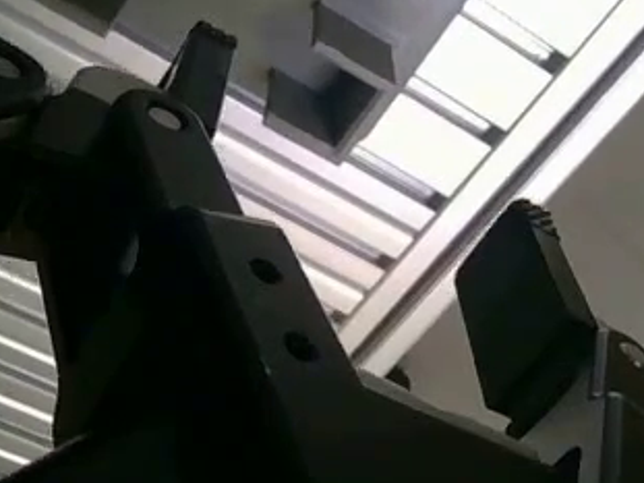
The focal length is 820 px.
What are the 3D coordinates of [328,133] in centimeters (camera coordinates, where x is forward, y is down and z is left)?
(30.3, -4.0, -0.2)

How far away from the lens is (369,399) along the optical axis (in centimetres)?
7.7

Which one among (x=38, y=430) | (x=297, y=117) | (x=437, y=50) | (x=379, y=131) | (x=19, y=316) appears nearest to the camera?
(x=297, y=117)

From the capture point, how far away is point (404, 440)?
76 mm

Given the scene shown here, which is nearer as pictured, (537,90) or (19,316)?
(537,90)

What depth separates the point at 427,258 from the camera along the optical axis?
379 mm

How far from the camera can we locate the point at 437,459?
0.081m

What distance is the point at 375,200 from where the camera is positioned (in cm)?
36.1

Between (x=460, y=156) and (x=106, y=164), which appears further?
(x=460, y=156)

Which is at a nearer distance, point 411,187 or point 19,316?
point 411,187

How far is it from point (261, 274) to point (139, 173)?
0.022 metres

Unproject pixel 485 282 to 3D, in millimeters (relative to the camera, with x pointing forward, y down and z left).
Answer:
(148, 7, -29)

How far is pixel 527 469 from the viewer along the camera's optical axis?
88 mm

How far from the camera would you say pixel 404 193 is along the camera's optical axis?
14.21 inches

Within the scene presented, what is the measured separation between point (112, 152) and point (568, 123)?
0.273 meters

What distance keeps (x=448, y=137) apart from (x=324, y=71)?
6.2 centimetres

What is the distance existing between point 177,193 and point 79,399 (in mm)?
26

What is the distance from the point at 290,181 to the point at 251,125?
0.032 meters

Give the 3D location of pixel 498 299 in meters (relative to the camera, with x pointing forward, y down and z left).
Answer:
(0.142, 0.010, -0.030)

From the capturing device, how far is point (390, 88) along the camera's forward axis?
0.281 m

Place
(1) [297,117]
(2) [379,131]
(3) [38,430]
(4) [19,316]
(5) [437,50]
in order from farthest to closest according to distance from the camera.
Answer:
(3) [38,430]
(4) [19,316]
(2) [379,131]
(5) [437,50]
(1) [297,117]

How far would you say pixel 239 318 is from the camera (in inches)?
3.04

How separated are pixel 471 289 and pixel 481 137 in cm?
20.5
